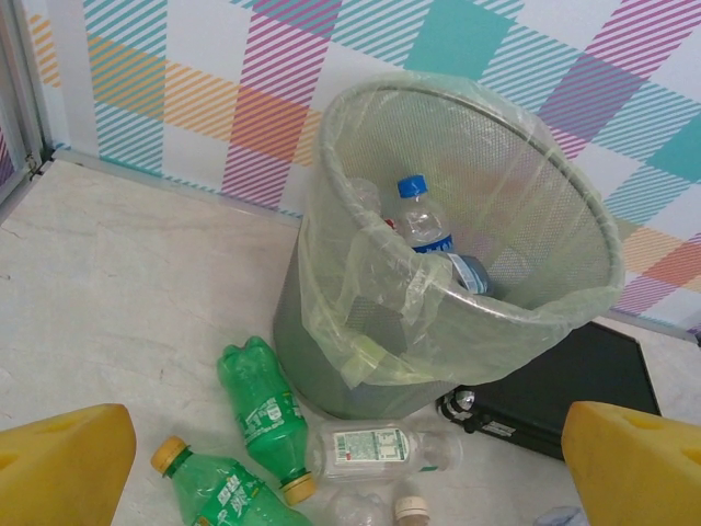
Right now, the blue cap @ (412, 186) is 40.2 cm from the gripper tips.
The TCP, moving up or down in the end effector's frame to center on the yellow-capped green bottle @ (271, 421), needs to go 23.2 cm down.
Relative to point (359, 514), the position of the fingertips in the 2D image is higher.
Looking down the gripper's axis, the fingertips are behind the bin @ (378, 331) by 17.9 cm.
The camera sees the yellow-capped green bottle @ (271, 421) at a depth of 39.6 cm.
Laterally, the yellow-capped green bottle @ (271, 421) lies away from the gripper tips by 6.8 cm left.
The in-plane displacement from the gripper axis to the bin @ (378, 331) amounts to 2.3 cm right and 10.0 cm down.
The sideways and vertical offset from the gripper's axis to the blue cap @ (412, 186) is 7.4 cm right and 5.8 cm down.
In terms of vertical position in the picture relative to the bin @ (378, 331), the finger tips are further down.
